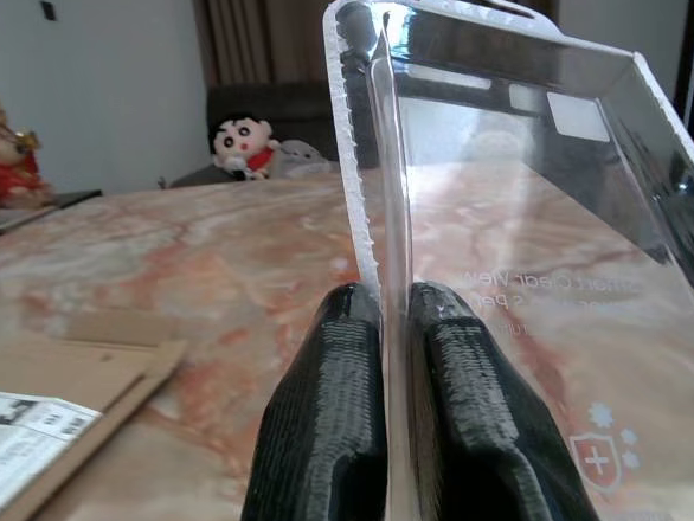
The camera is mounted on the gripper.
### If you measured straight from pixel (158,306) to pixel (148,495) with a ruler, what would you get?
24.0 centimeters.

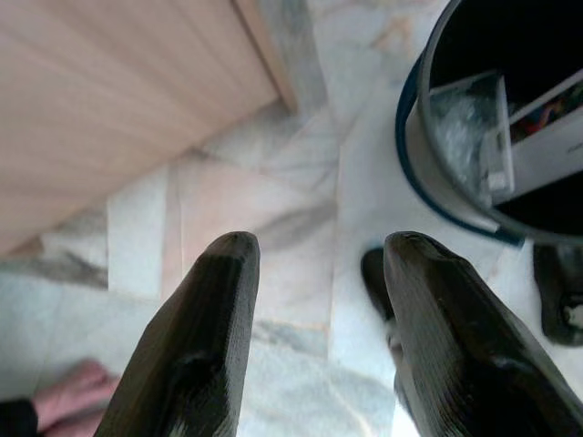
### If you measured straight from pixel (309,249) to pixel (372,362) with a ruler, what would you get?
22.2 centimeters.

